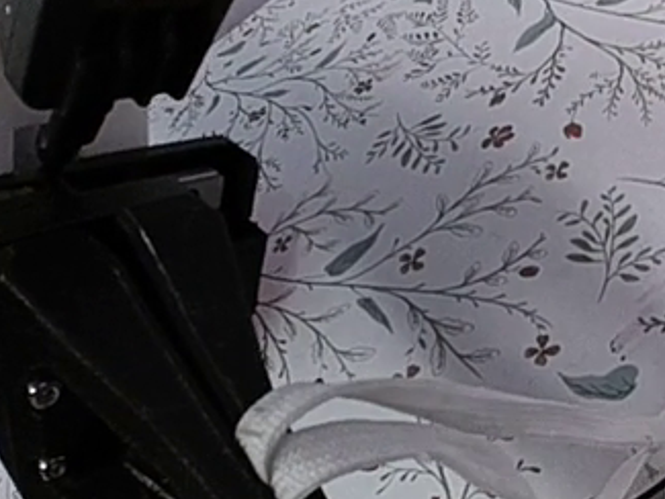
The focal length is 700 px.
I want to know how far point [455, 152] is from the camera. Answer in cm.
34.2 cm

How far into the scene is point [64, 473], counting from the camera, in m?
0.133 m

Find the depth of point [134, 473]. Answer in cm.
13.6 cm

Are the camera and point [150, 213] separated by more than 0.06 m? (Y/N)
Y

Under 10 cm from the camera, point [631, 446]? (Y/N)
N

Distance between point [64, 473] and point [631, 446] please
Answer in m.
0.163 m

